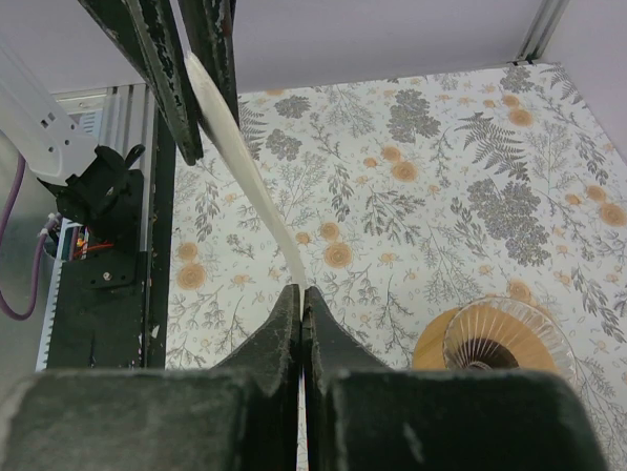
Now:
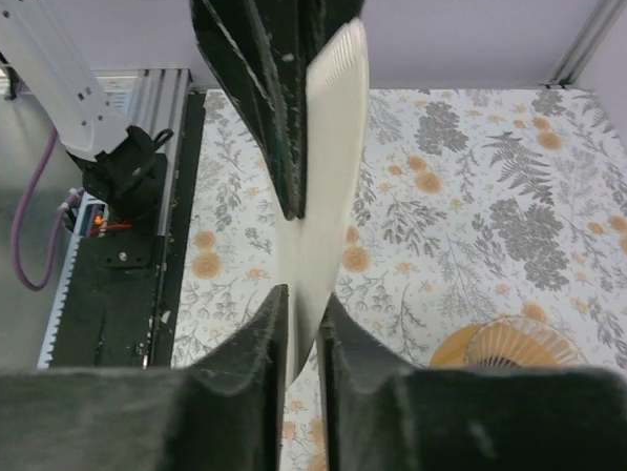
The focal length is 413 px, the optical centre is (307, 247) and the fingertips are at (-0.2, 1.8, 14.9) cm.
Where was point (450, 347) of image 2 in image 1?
[431, 334]
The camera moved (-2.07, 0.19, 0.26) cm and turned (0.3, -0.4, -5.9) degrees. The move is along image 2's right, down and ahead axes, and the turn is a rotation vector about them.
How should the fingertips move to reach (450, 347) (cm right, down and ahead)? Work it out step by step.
Same point in image 1: (431, 334)
Lens distortion: small
Corrected for the turn = (431, 334) rotated by (-0.3, 0.4, 5.9) degrees = (425, 349)
Shift in x = 425 − 450 = -25 px
Pixels from centre = 425 − 307 = 118 px
Depth = (focal length × move right − pixels from centre × move ahead) / shift = (413 × (-2.07) − 118 × 0.26) / (-25) = (-854.91 − 30.68) / (-25) = -885.59 / (-25) = 35.4 cm
Right of the camera = (x − centre x) × depth / focal length = (450 − 307) × 35.4 / 413 = 12.3 cm
Down from the camera = (y − centre y) × depth / focal length = (347 − 247) × 35.4 / 413 = 8.6 cm
Offset = (right, down, depth) − fingertips = (12.3, 8.6, 35.4) − (-0.2, 1.8, 14.9) = (12.5, 6.8, 20.5) cm
If I closed now, would that point be between the fingertips? no
